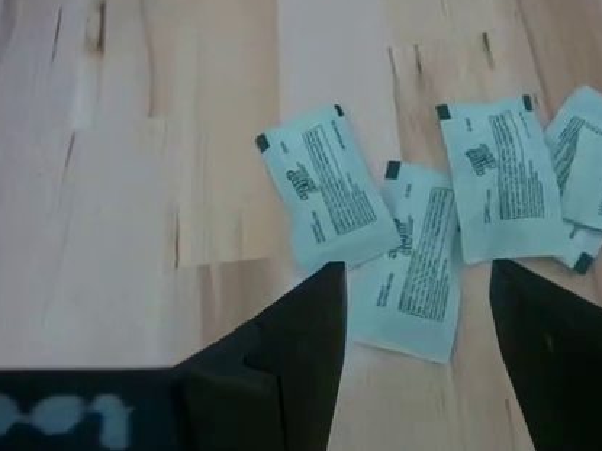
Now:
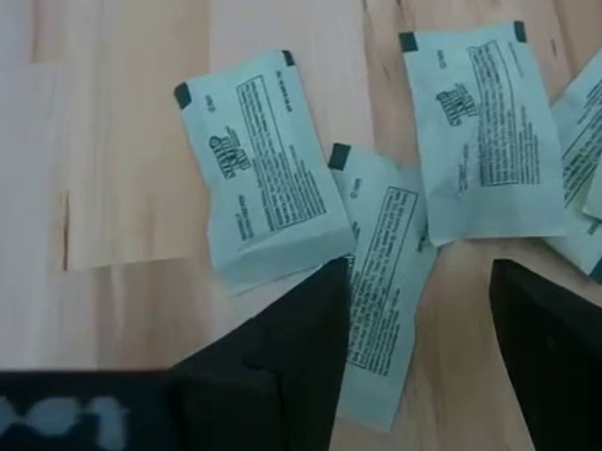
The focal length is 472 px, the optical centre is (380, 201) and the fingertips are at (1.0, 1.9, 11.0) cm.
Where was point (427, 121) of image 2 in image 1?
[458, 171]
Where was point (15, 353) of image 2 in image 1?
[139, 331]
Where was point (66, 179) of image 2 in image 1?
[176, 201]
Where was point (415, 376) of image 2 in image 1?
[464, 321]
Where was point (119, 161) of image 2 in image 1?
[216, 189]
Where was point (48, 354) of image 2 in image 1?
[164, 332]
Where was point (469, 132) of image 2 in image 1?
[491, 180]
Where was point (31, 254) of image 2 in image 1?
[150, 257]
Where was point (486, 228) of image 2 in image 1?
[505, 250]
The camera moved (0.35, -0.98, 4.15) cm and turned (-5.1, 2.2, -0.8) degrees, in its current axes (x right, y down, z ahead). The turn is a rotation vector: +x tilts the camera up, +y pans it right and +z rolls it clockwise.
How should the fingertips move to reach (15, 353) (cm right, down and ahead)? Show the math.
In image 1: (139, 331)
Lens distortion: small
Without the rotation = (139, 331) rotated by (5.1, -2.2, 0.8) degrees = (119, 285)
Shift in x = 119 − 15 = 104 px
Pixels from centre = 119 − 380 = -261 px
Depth = (focal length × move right − pixels from centre × move ahead) ÷ shift = (472 × 0.35 − (-261) × 4.15) ÷ 104 = (165.2 − (-1083.15)) ÷ 104 = 1248.35 ÷ 104 = 12.0 cm
Right of the camera ≈ -9.5 cm
Down from the camera ≈ 3.9 cm
From the fingertips = (right, down, depth) − fingertips = (-9.5, 3.9, 12.0) − (1.0, 1.9, 11.0) = (-10.5, 2.0, 1.0) cm
Between the fingers? no
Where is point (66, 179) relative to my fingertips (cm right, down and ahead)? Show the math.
In image 1: (176, 201)
Lens distortion: small
Without the rotation = (176, 201) rotated by (5.1, -2.2, 0.8) degrees = (153, 155)
Shift in x = 153 − 66 = 87 px
Pixels from centre = 153 − 380 = -227 px
Depth = (focal length × move right − pixels from centre × move ahead) ÷ shift = (472 × 0.35 − (-227) × 4.15) ÷ 87 = (165.2 − (-942.05)) ÷ 87 = 1107.25 ÷ 87 = 12.7 cm
Right of the camera ≈ -8.6 cm
Down from the camera ≈ -0.6 cm
From the fingertips = (right, down, depth) − fingertips = (-8.6, -0.6, 12.7) − (1.0, 1.9, 11.0) = (-9.6, -2.5, 1.7) cm
Between the fingers? no
